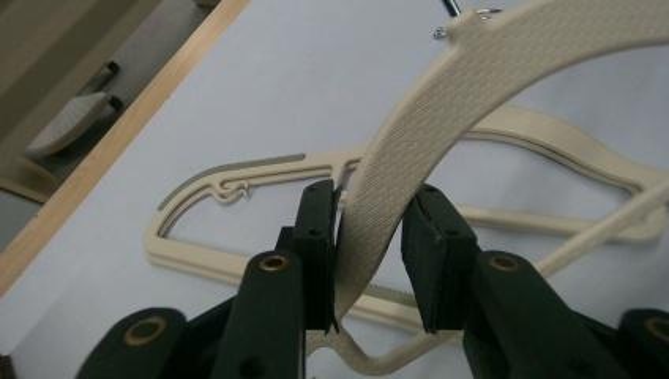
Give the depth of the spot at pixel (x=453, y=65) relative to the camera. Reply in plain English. I'd estimate 0.069 m.
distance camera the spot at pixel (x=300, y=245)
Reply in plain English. 0.077 m or so.
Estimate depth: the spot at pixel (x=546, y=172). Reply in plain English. It's about 0.168 m away.
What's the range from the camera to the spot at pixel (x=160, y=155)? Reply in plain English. Roughly 0.296 m.
